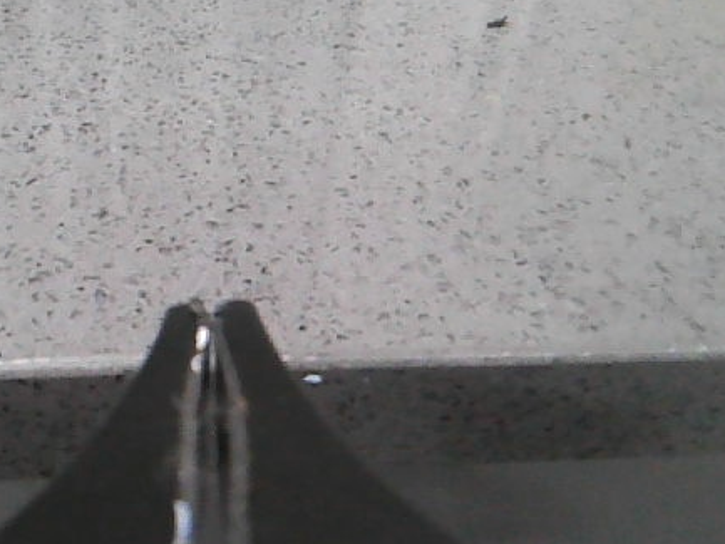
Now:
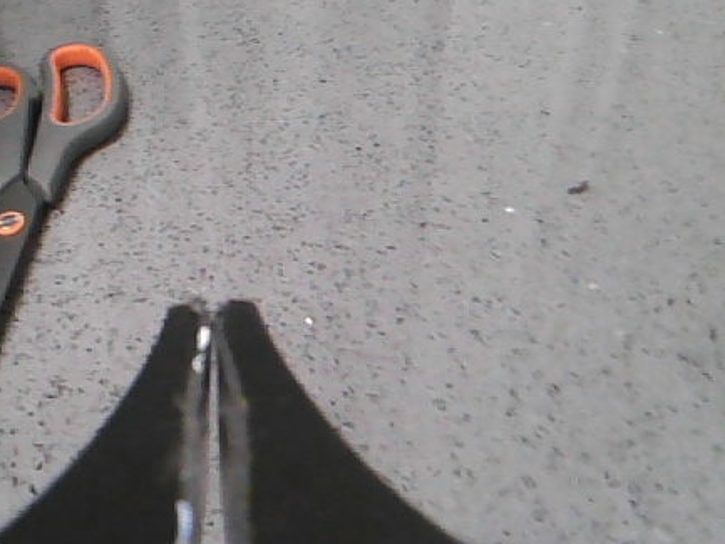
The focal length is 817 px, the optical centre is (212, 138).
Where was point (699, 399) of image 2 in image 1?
[613, 196]
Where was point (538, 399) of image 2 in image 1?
[446, 190]
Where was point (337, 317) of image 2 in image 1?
[239, 117]
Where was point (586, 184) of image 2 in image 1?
[505, 20]
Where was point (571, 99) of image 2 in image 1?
out of view
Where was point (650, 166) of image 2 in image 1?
[570, 10]
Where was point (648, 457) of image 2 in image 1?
[559, 242]
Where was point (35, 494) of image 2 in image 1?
out of view
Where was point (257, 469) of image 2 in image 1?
on the gripper
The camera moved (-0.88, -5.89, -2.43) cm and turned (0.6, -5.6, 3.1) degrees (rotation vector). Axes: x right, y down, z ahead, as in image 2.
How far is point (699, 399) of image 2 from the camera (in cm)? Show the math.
Same point in image 1: (613, 196)
Lens distortion: small
Without the rotation = (613, 196) rotated by (-0.6, 5.6, -3.1) degrees = (721, 183)
Parallax in y = 183 - 399 = -216 px
Pixels from centre = 183 - 138 = 45 px
Depth = (focal length × move down - pixels from centre × move ahead) / parallax = (817 × (-5.89) - 45 × (-2.43)) / (-216) = (-4812.13 - (-109.35)) / (-216) = -4702.78 / (-216) = 21.8 cm
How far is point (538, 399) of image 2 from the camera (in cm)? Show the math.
Same point in image 1: (446, 190)
Lens distortion: small
Without the rotation = (446, 190) rotated by (-0.6, 5.6, -3.1) degrees = (538, 185)
Parallax in y = 185 - 399 = -214 px
Pixels from centre = 185 - 138 = 47 px
Depth = (focal length × move down - pixels from centre × move ahead) / parallax = (817 × (-5.89) - 47 × (-2.43)) / (-214) = (-4812.13 - (-114.21)) / (-214) = -4697.92 / (-214) = 22.0 cm
